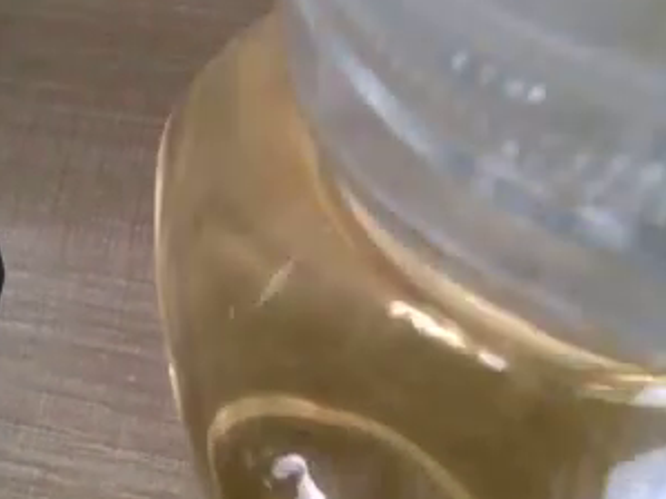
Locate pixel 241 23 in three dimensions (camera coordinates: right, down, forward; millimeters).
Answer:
(-32, -77, 253)

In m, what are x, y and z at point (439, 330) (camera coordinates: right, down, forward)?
(0.029, 0.023, 0.208)

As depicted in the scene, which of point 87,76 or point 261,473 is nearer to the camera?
point 261,473

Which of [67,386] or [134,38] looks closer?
[67,386]

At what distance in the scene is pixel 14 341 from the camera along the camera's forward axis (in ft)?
0.654

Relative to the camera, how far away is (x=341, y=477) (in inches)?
7.01

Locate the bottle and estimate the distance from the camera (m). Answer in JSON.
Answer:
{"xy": [448, 404], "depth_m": 0.193}

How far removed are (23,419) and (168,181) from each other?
83 millimetres

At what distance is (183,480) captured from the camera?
0.631 feet

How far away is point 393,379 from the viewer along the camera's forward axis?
7.74 inches

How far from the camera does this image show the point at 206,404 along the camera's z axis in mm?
194

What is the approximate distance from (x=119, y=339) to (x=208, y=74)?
3.64 inches

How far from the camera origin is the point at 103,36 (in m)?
0.243

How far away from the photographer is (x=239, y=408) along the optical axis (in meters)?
0.192

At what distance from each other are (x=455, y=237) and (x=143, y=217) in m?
0.094

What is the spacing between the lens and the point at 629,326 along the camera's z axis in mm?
217

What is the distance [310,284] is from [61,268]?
0.075 meters
